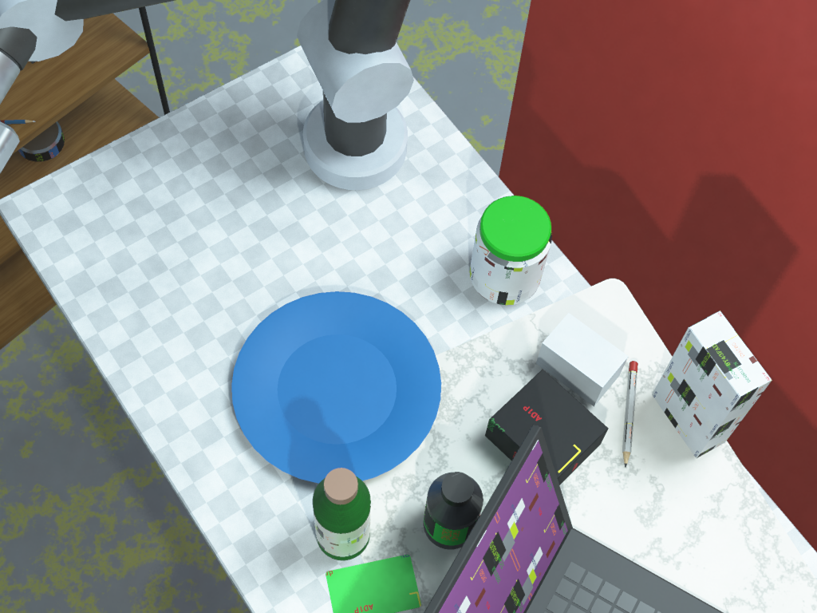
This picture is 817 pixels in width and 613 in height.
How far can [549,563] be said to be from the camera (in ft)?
3.91

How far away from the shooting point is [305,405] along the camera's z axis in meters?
1.28

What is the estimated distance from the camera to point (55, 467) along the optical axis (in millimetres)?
2203

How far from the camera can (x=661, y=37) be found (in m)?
1.54

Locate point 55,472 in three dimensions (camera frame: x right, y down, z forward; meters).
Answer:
(-0.639, 0.300, 2.199)

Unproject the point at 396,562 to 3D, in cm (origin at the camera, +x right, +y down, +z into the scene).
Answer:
(-1.2, 25.4, 120.8)

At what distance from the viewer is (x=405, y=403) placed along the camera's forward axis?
1278 millimetres

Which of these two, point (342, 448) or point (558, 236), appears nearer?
point (342, 448)

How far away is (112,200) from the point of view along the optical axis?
138.8 cm

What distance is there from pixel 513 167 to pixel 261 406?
975 millimetres

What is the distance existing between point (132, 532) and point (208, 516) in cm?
99.1

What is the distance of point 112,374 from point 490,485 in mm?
415

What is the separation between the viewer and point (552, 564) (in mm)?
1201

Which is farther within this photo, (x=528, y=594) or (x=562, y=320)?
(x=562, y=320)

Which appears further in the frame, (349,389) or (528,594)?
(349,389)

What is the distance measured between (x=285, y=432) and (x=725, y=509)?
1.509 ft

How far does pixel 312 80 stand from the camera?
1.48 meters
